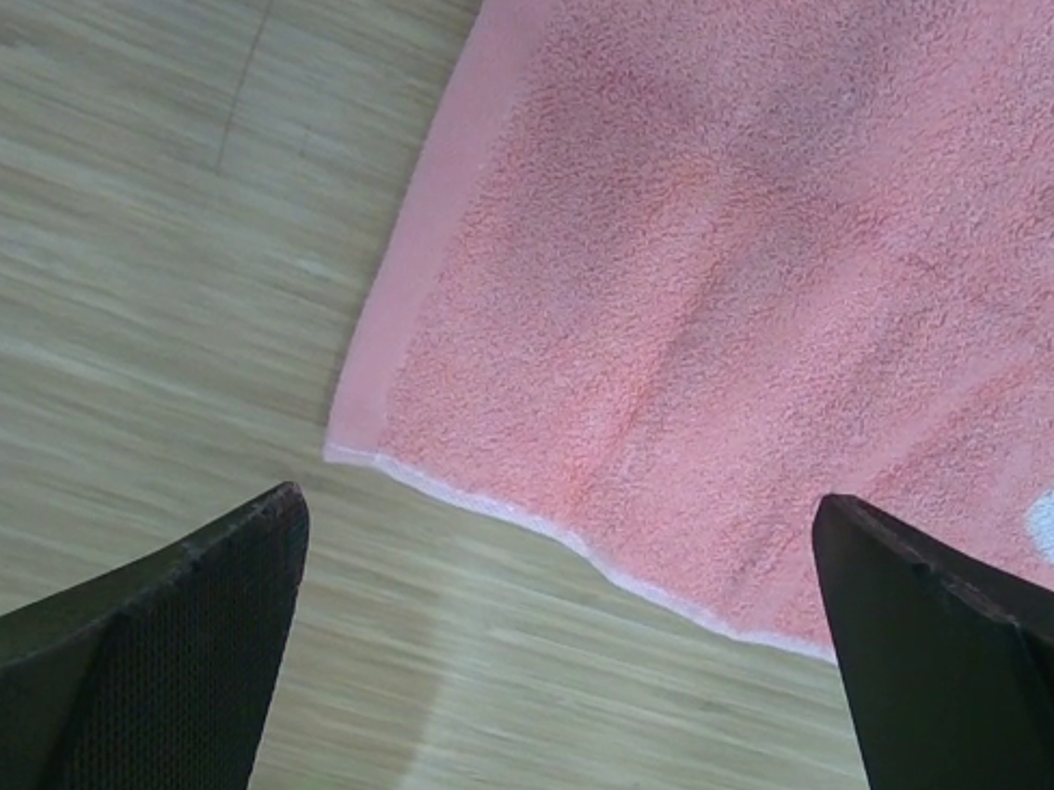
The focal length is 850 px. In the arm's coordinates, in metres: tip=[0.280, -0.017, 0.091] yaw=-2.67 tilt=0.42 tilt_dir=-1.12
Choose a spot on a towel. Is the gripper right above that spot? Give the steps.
Towel: pixel (832, 184)
Going straight down, the gripper lands at: (568, 334)
Offset right in the picture: about 0.064 m
Offset up in the picture: about 0.039 m
Picture right, in the arm's axes = (cos(yaw), sin(yaw)) = (cos(-2.67), sin(-2.67)) = (-0.891, -0.454)
Picture up, in the arm's axes = (-sin(yaw), cos(yaw)) = (0.454, -0.891)
Move = offset right * picture right + offset up * picture up = 0.064 * (-0.891, -0.454) + 0.039 * (0.454, -0.891) = (-0.039, -0.064) m
New position = tip + move = (0.280, -0.017) + (-0.039, -0.064) = (0.241, -0.081) m
Distance to move = sqrt((-0.039)^2 + (-0.064)^2) = 0.075 m
Lined up (within 0.02 m)? 0.075 >= 0.02, so no
